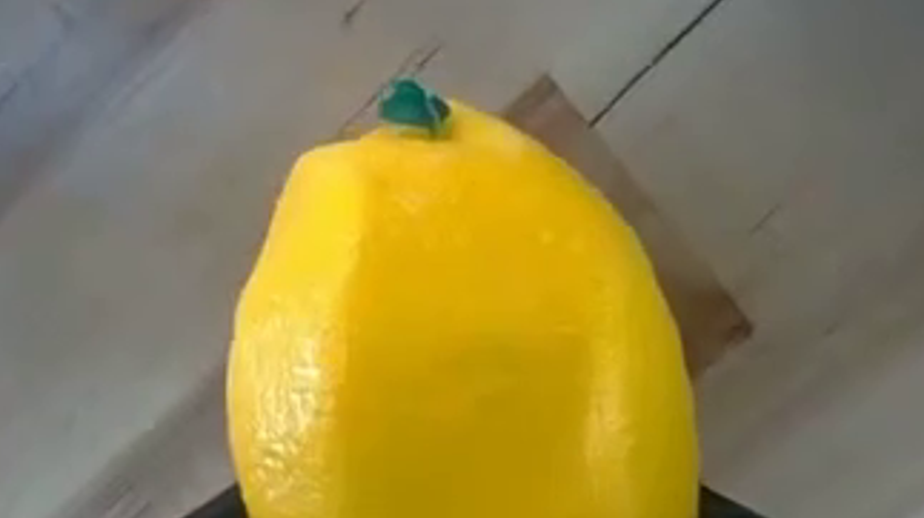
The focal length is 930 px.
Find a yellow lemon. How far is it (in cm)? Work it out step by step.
Pixel: (470, 456)
Edge pixels: (230, 406), (690, 406)
Size in the image = 690 - 230 = 460 px
Real size ≈ 4.1 cm
Distance from the camera = focal length · real size / size in the image = 930 · 4.1 / 460 = 8.3 cm
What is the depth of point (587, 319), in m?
0.08
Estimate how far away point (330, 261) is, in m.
0.08
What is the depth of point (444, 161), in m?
0.08
